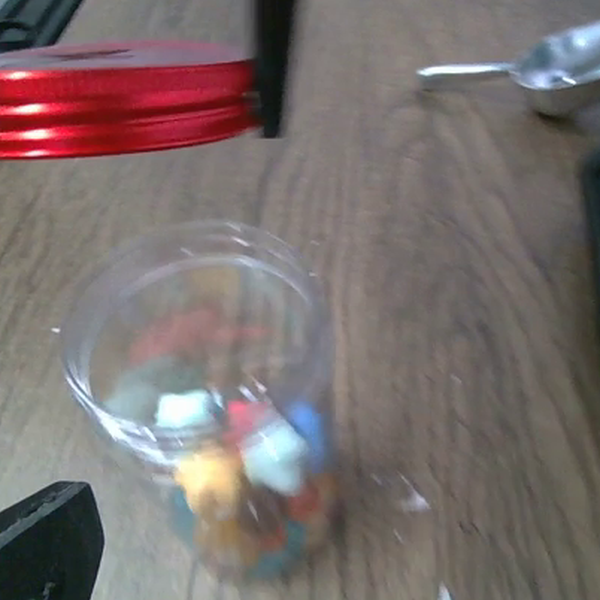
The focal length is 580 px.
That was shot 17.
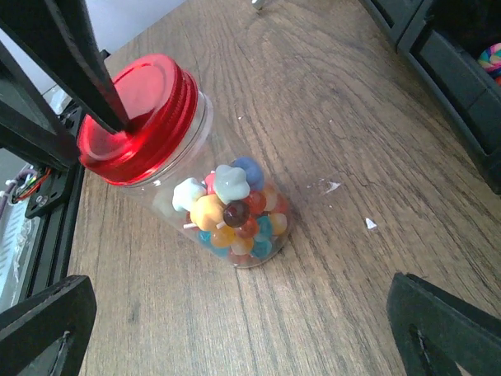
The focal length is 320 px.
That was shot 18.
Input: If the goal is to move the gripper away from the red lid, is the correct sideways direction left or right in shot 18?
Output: right
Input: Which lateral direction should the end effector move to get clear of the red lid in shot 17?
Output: right
